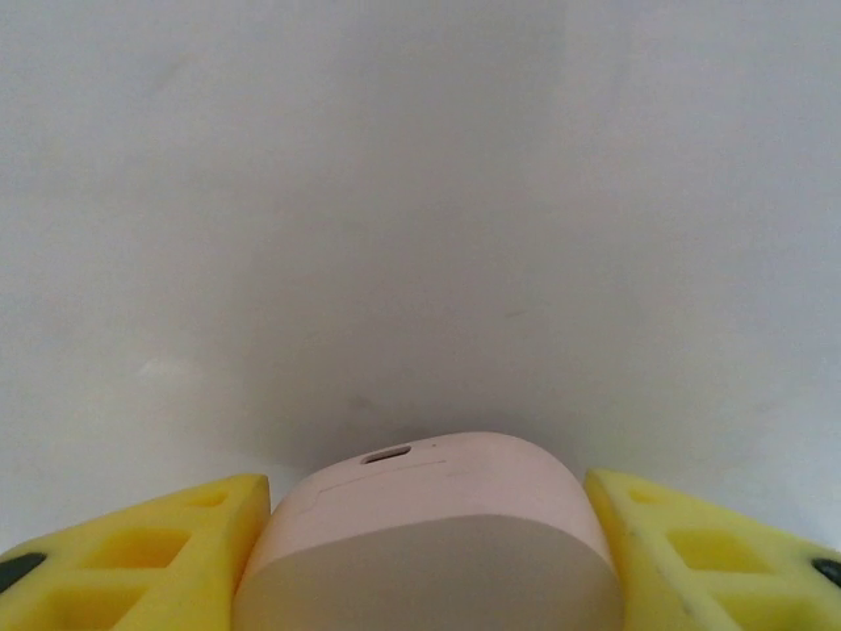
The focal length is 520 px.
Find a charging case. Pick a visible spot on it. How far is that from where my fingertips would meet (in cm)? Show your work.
Where the fingertips would meet: pixel (425, 500), depth: about 9.4 cm
Charging case: pixel (460, 531), depth: about 6.8 cm
Forward = object depth - fingertip depth = 6.8 - 9.4 = -2.6 cm
Right of the fingertips: about 0.4 cm
Down from the fingertips: about -0.5 cm
Distance = sqrt(forward^2 + right^2 + down^2) = sqrt((-2.6)^2 + 0.4^2 + (-0.5)^2) = 2.7 cm
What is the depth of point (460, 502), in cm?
7.0
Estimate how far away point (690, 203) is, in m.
0.077
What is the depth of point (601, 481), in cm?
8.5
